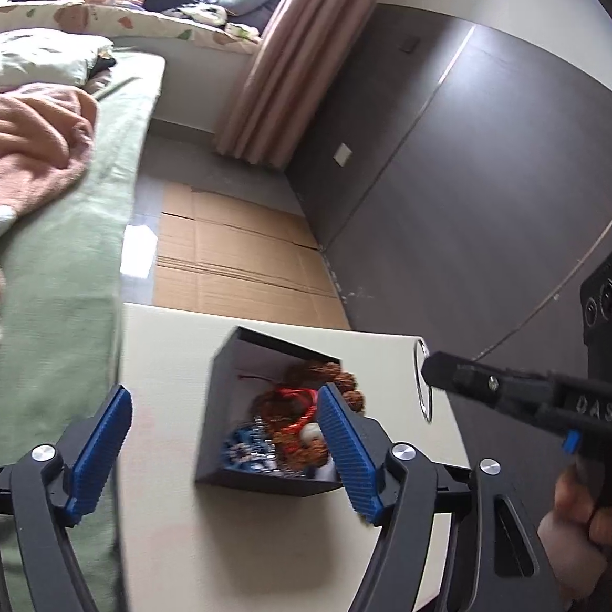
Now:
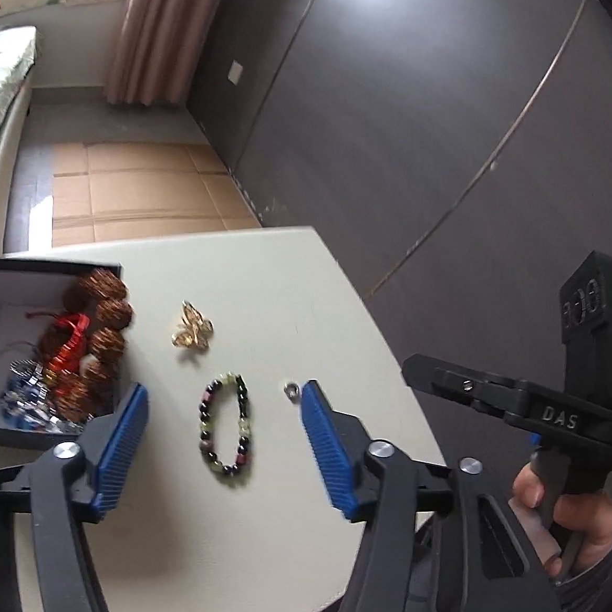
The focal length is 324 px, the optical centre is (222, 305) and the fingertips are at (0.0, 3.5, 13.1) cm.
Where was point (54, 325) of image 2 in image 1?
[274, 392]
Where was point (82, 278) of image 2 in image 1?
[313, 363]
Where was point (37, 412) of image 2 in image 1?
[265, 462]
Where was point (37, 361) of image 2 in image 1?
[262, 421]
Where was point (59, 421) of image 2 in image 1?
[282, 471]
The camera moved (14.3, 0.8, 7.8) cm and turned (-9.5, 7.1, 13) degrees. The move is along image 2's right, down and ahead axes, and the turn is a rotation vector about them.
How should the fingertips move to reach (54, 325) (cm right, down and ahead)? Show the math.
Same point in image 1: (274, 392)
Lens distortion: too large to triangulate
Estimated depth ≈ 20.8 cm
Right of the camera ≈ -12.0 cm
Down from the camera ≈ 1.4 cm
Offset = (right, down, depth) - fingertips = (-12.0, 1.4, 20.8) - (0.0, 3.5, 13.1) = (-12.0, -2.1, 7.7) cm
Between the fingers? no
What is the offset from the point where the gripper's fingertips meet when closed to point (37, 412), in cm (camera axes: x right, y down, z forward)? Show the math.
Same point in image 1: (265, 462)
Lens distortion: too large to triangulate
Estimated depth ≈ 17.1 cm
Right of the camera ≈ -11.6 cm
Down from the camera ≈ 6.7 cm
Offset = (right, down, depth) - fingertips = (-11.6, 6.7, 17.1) - (0.0, 3.5, 13.1) = (-11.6, 3.2, 4.0) cm
Between the fingers? no
